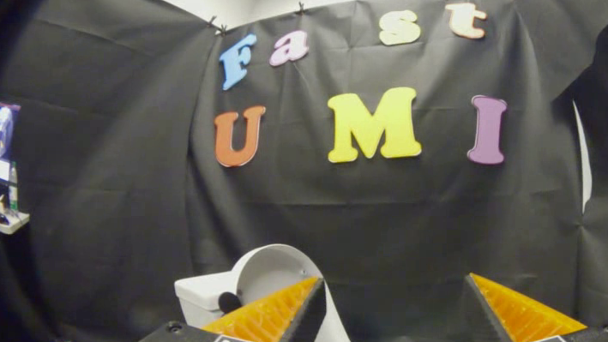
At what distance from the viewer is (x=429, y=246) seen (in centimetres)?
104.7

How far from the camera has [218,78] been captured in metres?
1.676

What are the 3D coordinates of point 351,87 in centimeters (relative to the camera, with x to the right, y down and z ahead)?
(20.1, -45.1, 123.2)

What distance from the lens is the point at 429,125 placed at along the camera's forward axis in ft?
3.439

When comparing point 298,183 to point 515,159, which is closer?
point 515,159

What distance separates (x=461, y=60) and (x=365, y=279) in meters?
1.226

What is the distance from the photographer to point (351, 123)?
1213 mm

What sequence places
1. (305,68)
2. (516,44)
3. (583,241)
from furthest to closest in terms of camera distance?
1. (305,68)
2. (516,44)
3. (583,241)

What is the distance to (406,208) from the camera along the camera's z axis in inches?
43.05

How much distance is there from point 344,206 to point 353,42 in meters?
0.938

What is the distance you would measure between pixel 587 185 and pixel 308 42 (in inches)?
61.39

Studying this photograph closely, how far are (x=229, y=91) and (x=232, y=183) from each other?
2.113ft

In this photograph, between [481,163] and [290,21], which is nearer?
[481,163]

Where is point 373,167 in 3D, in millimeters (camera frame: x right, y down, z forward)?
(297, -17, 1162)

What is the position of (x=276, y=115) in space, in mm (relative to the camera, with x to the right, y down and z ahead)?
(-154, -323, 1408)

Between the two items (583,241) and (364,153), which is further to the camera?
(364,153)

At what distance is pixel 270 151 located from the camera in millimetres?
1394

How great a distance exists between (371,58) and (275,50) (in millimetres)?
607

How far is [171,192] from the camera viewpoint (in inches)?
58.05

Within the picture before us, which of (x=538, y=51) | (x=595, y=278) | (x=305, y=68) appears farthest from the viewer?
(x=305, y=68)

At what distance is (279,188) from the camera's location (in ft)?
4.429

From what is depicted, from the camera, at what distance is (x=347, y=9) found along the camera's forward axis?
1335 millimetres

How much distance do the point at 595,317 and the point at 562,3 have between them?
1.214 m
